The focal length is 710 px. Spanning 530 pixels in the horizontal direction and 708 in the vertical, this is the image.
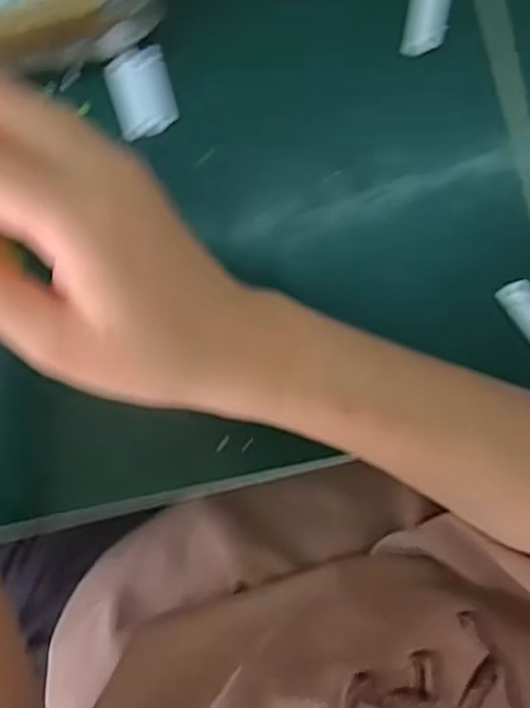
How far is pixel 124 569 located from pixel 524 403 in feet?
0.815

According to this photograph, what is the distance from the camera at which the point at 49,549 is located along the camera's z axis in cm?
46.3

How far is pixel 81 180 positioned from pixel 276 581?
0.245m

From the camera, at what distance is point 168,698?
321mm

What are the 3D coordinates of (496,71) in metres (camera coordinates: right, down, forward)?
(0.104, -0.131, 0.338)

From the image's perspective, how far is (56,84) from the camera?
322 mm

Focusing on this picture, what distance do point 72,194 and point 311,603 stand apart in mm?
234

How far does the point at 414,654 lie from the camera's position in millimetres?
294

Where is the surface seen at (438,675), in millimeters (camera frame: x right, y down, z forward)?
(59, 114, 279)

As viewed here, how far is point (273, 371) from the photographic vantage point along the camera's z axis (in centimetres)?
23.8

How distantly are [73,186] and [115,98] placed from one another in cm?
14.9

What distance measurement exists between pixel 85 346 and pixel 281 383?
68 millimetres

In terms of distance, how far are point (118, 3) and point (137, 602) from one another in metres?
0.312

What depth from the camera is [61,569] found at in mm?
458

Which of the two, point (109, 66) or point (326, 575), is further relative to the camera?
point (326, 575)

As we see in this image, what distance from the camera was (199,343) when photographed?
220 mm

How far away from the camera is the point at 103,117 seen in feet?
1.064

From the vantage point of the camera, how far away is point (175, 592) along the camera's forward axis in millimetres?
401

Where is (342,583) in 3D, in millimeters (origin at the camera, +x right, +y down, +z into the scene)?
(33, 106, 354)
